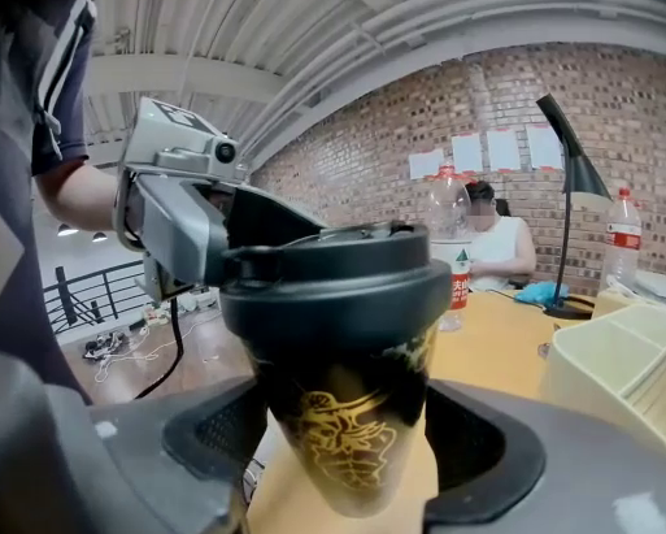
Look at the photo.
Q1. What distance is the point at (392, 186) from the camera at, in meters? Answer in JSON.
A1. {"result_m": 1.658}

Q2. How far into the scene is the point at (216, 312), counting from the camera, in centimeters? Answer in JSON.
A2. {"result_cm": 263.8}

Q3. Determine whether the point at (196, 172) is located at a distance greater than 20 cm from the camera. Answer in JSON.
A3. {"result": false}

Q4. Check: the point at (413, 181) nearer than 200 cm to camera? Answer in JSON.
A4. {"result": true}

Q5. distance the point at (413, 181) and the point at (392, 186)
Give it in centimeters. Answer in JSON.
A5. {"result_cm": 20.3}

